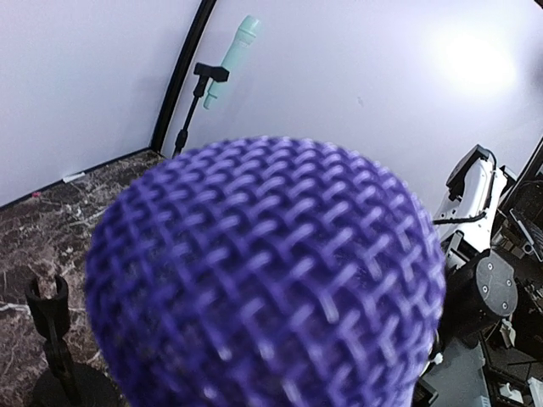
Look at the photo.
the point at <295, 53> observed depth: 27.1 inches
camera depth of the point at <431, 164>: 26.7 inches
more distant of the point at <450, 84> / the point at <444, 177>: The point at <444, 177>
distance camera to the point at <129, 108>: 27.0 inches
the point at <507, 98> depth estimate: 21.2 inches
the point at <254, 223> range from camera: 1.9 inches
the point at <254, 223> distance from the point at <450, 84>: 30.6 inches
